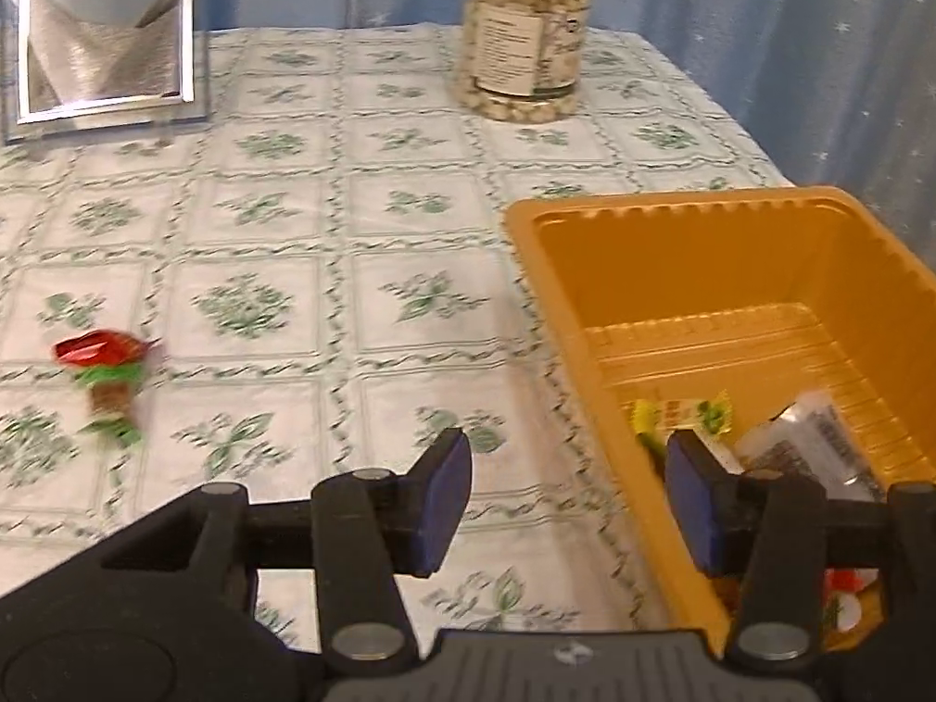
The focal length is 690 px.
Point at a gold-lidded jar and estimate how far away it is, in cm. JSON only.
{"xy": [524, 18], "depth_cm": 48.2}
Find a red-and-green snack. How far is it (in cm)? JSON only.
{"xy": [107, 360], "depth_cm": 26.2}
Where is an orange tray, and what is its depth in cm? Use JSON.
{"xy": [762, 297], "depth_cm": 38.8}
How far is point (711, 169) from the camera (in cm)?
50.5
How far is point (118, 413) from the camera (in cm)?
24.4
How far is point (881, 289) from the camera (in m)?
0.351
